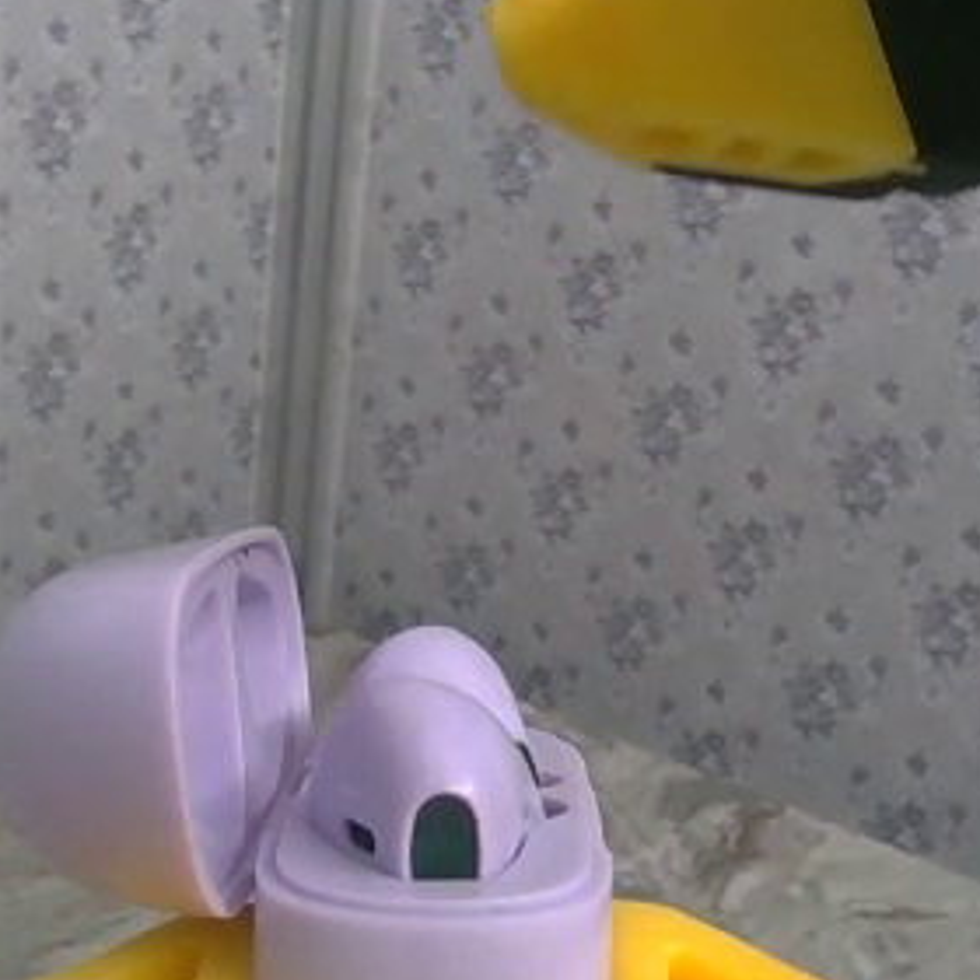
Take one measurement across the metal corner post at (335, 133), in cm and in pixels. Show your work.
Physical size ≈ 5.5 cm
Opposite edges: (282, 129), (369, 137)
Apparent size = √((369 - 282)² + (137 - 129)²) = 87 px
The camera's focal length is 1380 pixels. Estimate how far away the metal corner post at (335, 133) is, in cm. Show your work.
Depth = focal length · physical size / apparent size = 1380 · 5.5 / 87 = 87.2 cm
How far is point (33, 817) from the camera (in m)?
0.078
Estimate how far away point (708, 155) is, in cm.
19.8
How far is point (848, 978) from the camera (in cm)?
58.4
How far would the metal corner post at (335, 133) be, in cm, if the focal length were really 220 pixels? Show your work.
Depth = focal length · physical size / apparent size = 220 · 5.5 / 87 = 13.9 cm
